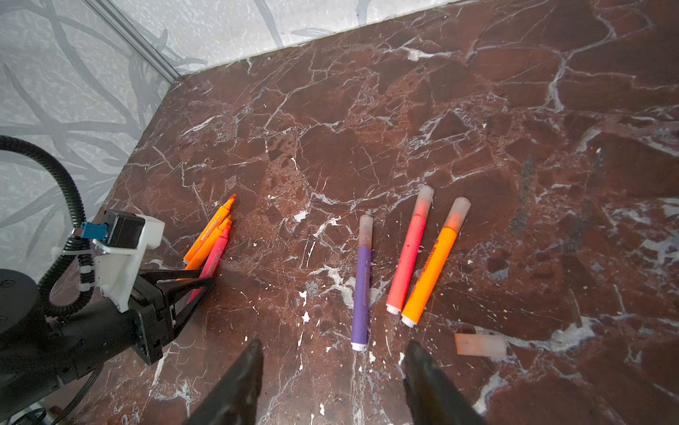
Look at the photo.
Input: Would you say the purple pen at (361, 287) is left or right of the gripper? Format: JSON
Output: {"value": "right"}
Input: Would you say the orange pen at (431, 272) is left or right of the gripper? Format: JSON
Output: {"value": "right"}
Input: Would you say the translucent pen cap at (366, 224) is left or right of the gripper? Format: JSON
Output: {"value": "right"}
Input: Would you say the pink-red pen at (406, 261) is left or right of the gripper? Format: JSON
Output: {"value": "right"}
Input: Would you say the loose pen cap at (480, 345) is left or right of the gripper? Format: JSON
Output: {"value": "right"}
